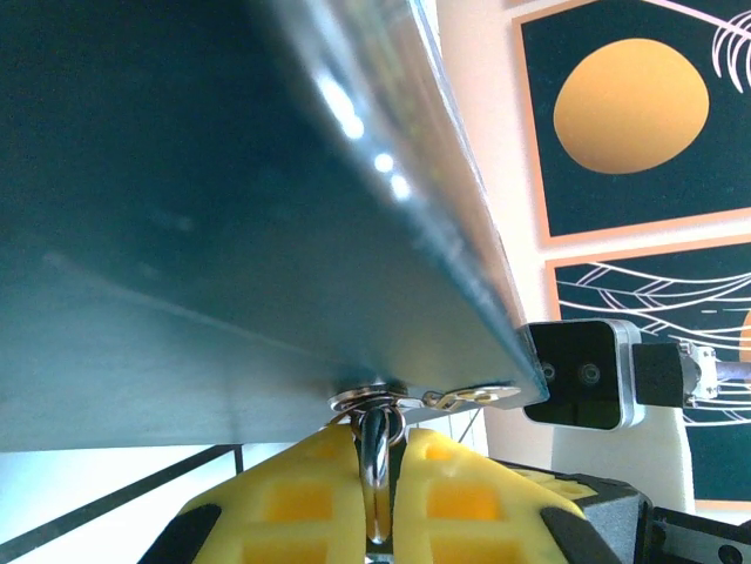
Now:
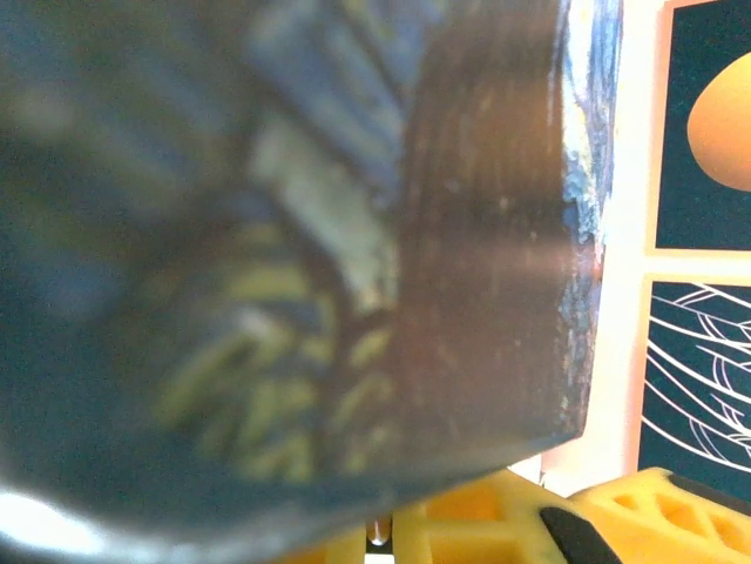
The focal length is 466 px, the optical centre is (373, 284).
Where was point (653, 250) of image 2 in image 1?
[548, 239]
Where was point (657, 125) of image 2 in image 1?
[528, 126]
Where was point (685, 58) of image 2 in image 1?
[539, 64]
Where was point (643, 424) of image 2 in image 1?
hidden
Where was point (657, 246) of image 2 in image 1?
[551, 234]
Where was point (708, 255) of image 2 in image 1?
[595, 235]
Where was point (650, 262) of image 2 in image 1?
[548, 251]
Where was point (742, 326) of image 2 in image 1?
[637, 293]
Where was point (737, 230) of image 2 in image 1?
[614, 209]
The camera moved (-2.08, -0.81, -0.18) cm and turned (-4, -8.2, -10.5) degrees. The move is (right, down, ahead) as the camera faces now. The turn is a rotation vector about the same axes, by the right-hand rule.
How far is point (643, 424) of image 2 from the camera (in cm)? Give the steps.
Match in image 1: hidden, so can't triangulate
Depth by eye ≈ 58.9 cm
